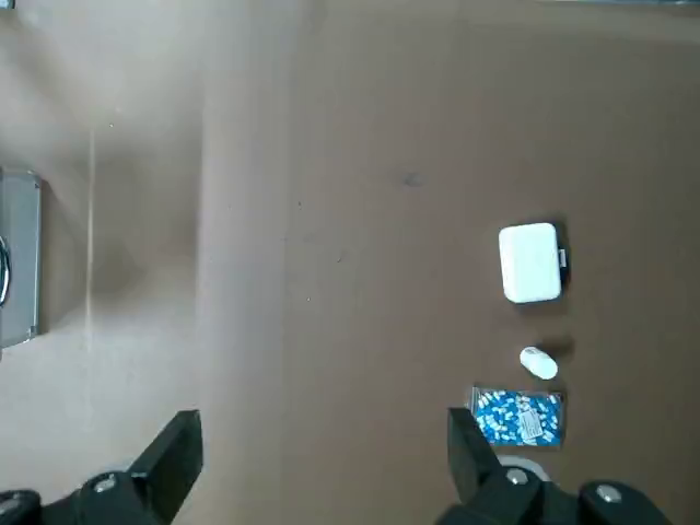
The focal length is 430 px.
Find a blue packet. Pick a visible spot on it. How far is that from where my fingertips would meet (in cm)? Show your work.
Where the fingertips would meet: pixel (328, 412), depth: about 15.6 cm
Blue packet: pixel (514, 418), depth: about 63.0 cm
Forward = object depth - fingertip depth = 63.0 - 15.6 = 47.4 cm
Right of the fingertips: about 25.2 cm
Down from the fingertips: about 17.6 cm
Total distance = sqrt(forward^2 + right^2 + down^2) = sqrt(47.4^2 + 25.2^2 + 17.6^2) = 56.5 cm
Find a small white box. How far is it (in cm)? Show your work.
Location: (531, 263)
Opposite edges: (528, 224), (536, 301)
Size in pixels = sqrt((536 - 528)^2 + (301 - 224)^2) = 77 px
True size: about 10.9 cm
Distance = focal length * true size / size in pixels = 430 * 10.9 / 77 = 60.9 cm
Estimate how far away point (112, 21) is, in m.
0.608
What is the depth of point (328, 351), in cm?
63.4
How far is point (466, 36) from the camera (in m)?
0.604
